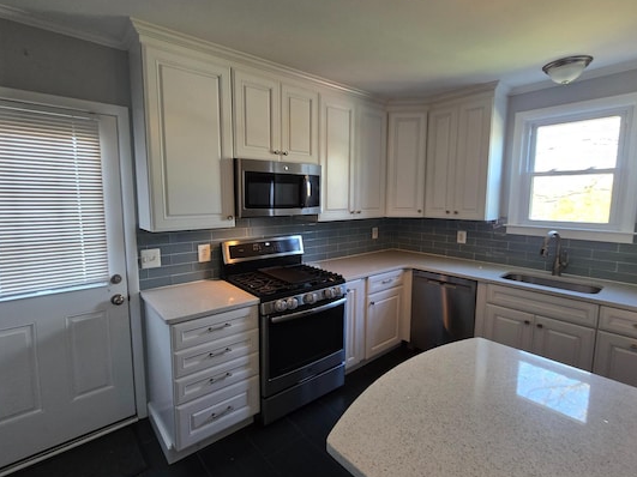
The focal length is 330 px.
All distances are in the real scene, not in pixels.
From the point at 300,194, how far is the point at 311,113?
2.15 ft

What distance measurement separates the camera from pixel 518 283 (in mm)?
2368

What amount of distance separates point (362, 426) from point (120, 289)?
1.83 m

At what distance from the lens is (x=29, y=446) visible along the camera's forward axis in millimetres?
1893

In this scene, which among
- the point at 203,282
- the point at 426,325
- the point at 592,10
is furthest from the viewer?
the point at 426,325

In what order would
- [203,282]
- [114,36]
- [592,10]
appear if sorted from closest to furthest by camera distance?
1. [592,10]
2. [114,36]
3. [203,282]

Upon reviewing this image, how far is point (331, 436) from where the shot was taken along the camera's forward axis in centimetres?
89

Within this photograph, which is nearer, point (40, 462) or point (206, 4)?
point (206, 4)

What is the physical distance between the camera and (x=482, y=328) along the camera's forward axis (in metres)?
2.56

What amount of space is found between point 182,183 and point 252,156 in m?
0.51

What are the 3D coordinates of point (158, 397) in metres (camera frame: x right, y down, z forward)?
(-1.00, 1.00, 2.08)

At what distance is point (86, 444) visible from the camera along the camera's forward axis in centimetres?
205

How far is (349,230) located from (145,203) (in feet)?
6.38

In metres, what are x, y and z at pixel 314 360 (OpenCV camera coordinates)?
(-0.03, 0.86, 2.33)

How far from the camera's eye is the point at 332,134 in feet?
8.93

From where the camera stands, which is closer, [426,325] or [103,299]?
[103,299]

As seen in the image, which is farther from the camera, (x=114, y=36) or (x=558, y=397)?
(x=114, y=36)

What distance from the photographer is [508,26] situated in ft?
5.70

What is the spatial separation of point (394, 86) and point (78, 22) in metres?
2.19

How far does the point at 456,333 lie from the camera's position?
2.73 m

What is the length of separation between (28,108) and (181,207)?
2.97ft

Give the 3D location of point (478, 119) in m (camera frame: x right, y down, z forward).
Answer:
(1.37, -1.03, 2.76)

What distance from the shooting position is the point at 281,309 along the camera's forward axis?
2082 mm
